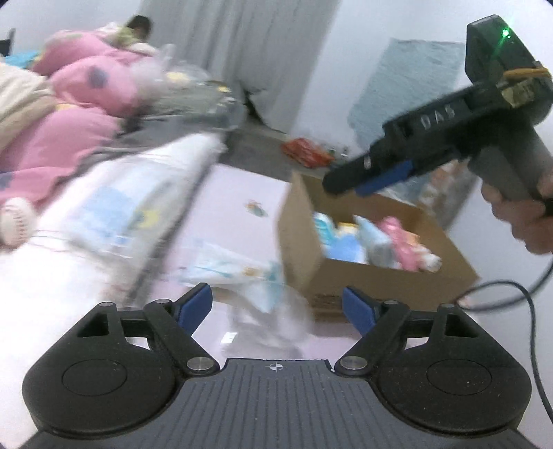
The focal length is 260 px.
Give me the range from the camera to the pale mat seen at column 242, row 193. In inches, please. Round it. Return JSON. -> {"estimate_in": 21}
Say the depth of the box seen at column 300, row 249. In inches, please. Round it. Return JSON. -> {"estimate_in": 13}
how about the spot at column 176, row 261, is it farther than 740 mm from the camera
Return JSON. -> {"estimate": false}
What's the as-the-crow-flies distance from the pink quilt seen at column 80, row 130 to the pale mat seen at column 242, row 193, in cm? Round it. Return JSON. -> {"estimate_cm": 35}
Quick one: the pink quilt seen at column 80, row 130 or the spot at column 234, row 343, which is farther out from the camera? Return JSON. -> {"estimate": "pink quilt seen at column 80, row 130"}
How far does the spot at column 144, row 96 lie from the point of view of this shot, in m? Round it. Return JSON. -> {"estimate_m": 0.65}
